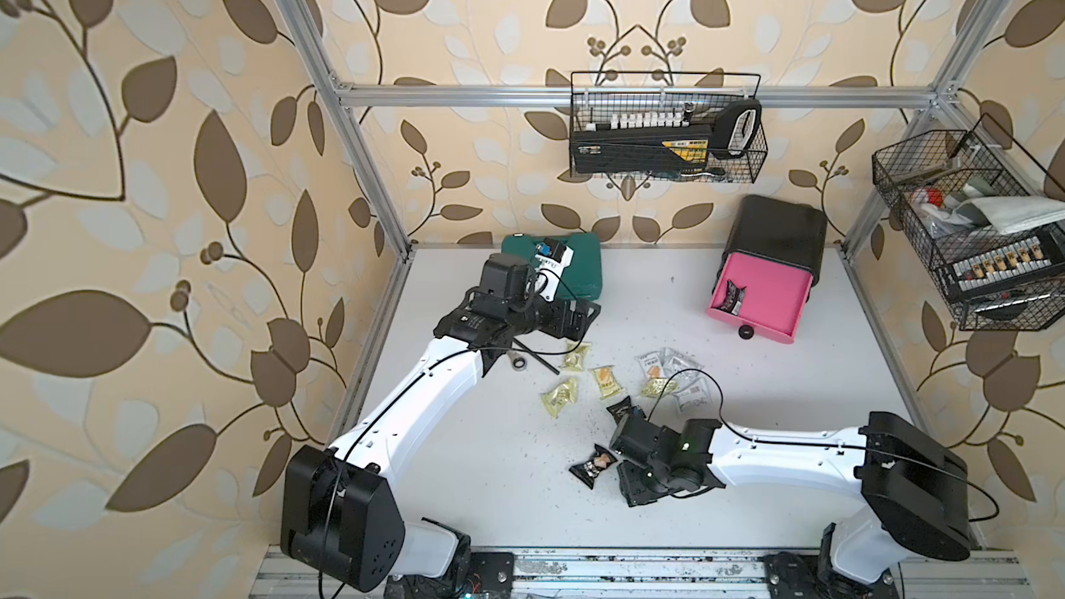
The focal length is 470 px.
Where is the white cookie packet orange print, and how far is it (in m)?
(652, 363), 0.993 m
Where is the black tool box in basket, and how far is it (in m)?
(627, 143), 0.834 m
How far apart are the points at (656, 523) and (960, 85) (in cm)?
99.2
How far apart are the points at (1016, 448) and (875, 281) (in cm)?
50.0
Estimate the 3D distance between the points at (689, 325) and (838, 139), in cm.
51.8
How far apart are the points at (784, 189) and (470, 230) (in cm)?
79.4
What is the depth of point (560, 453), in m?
0.889
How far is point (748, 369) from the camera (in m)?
1.002
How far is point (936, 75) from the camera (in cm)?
91.0
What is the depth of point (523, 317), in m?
0.675
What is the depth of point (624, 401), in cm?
94.7
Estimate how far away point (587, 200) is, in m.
1.148
